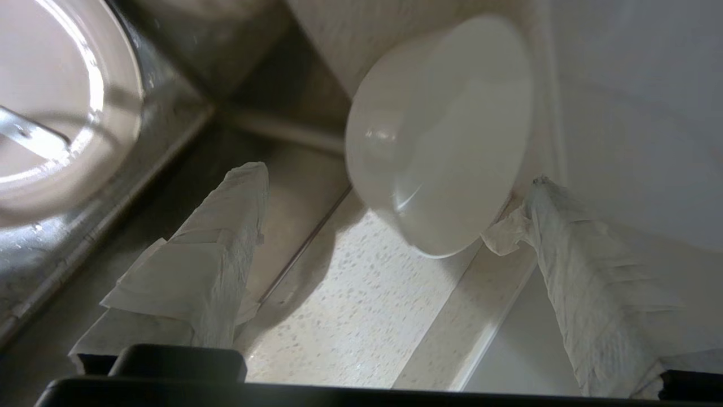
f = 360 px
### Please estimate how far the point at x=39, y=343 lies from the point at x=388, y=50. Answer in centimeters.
31.4 cm

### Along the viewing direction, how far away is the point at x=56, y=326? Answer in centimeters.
26.5 cm

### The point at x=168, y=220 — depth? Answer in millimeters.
300 mm

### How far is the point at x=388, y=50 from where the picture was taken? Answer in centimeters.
18.6 cm

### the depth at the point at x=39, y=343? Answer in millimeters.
261 mm

